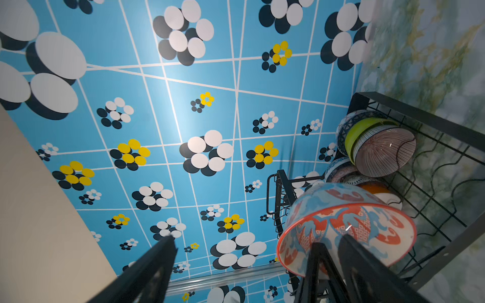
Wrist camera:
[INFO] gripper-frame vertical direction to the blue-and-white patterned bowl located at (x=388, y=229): down
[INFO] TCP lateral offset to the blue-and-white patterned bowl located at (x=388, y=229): 136 millimeters right
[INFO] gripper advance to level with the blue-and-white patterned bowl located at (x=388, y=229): 57 millimeters
